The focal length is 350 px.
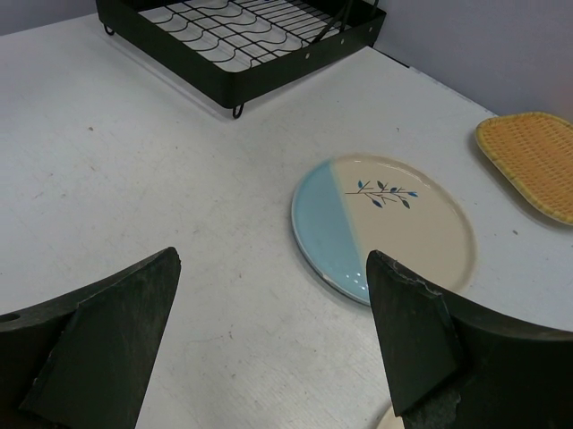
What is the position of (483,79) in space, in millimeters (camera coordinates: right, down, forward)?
(334, -240, 592)

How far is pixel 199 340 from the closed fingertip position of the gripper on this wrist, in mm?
182

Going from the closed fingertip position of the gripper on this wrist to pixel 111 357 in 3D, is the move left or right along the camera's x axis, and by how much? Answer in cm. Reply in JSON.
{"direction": "left", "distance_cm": 4.1}

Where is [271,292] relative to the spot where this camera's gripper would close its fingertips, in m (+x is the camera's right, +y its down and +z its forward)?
(-0.008, 0.052, 0.181)

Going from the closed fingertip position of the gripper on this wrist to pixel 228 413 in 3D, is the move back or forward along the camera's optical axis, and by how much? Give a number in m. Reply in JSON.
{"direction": "forward", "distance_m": 0.117}

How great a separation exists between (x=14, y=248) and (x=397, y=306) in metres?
0.35

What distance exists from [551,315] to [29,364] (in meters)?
0.45

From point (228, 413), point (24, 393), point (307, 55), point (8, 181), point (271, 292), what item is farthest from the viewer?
point (307, 55)

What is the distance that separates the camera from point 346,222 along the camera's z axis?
1.257 feet

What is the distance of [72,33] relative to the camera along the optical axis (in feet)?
1.76

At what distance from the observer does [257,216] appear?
1.246 feet

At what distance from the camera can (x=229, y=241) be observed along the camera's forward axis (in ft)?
1.17

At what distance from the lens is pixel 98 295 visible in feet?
0.30

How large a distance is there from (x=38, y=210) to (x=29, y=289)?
87 mm

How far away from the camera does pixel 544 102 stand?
1.805 ft

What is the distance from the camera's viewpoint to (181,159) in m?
0.41

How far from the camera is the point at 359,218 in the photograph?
0.39m

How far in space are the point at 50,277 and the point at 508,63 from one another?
685 mm

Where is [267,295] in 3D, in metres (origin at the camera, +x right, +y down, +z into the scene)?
(-0.018, 0.071, 0.328)

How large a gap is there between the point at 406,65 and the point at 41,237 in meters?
0.65

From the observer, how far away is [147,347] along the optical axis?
11.6cm

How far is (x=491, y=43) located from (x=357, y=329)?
1.710ft

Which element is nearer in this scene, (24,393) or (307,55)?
(24,393)

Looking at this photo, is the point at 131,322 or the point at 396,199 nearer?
the point at 131,322

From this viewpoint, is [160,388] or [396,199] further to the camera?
[396,199]

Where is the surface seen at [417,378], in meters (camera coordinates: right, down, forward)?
(0.035, 0.042, 0.093)

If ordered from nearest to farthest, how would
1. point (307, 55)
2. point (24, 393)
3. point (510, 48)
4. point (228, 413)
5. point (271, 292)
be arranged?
point (24, 393)
point (228, 413)
point (271, 292)
point (307, 55)
point (510, 48)
